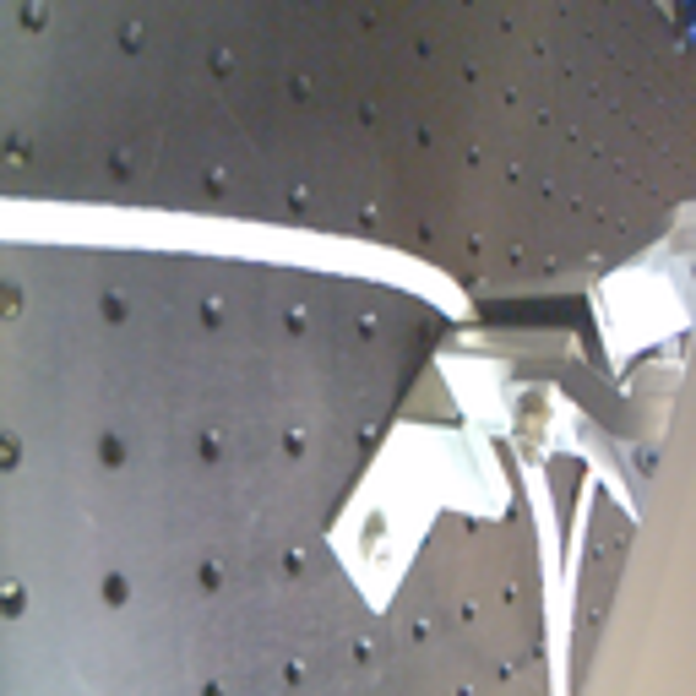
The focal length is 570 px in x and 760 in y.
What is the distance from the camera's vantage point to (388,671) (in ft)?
0.57

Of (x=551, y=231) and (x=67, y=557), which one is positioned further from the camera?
(x=551, y=231)

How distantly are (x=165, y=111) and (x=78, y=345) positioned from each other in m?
0.05

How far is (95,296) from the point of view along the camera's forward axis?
0.403 feet

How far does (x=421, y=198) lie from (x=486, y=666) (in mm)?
135

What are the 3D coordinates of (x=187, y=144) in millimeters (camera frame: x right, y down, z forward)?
(-39, -38, 137)

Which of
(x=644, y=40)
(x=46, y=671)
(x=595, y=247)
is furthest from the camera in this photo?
(x=644, y=40)

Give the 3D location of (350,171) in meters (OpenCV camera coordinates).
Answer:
(0.002, -0.040, 0.168)

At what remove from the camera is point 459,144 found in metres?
0.20

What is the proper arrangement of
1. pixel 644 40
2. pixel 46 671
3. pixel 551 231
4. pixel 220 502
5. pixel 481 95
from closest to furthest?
pixel 46 671, pixel 220 502, pixel 481 95, pixel 551 231, pixel 644 40

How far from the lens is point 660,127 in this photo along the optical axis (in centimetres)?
32.6

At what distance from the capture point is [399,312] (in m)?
0.18

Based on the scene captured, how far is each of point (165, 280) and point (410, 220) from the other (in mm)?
84

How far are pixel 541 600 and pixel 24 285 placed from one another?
8.41 inches

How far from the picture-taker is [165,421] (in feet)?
0.43

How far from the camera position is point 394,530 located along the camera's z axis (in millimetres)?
171

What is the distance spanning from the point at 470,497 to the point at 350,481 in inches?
1.46

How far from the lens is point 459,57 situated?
201mm

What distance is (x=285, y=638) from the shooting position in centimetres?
15.1

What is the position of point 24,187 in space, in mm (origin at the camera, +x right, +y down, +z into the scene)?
(-71, -27, 113)

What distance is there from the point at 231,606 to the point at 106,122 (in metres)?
0.10

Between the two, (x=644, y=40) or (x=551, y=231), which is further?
(x=644, y=40)
